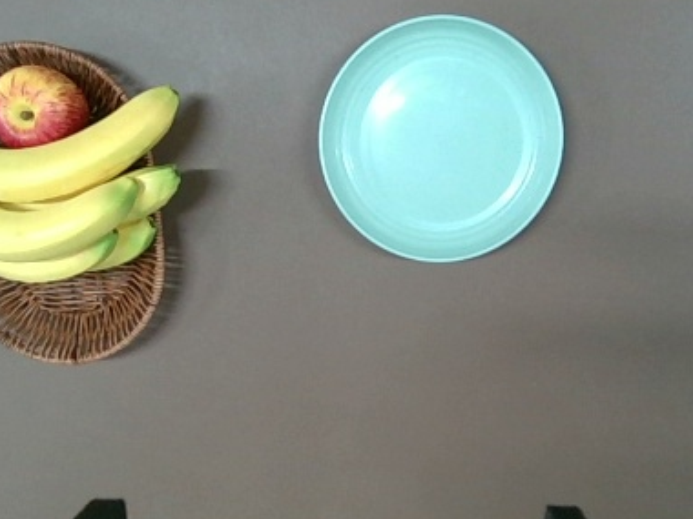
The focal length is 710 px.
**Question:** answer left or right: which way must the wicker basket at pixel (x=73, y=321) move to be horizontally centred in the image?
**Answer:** right

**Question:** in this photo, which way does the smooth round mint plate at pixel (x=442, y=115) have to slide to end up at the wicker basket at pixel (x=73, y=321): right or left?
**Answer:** left

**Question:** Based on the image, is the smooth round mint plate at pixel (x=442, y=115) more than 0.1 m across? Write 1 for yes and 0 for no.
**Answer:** 1

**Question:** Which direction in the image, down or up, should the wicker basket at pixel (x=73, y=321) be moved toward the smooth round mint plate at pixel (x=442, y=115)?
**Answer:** up

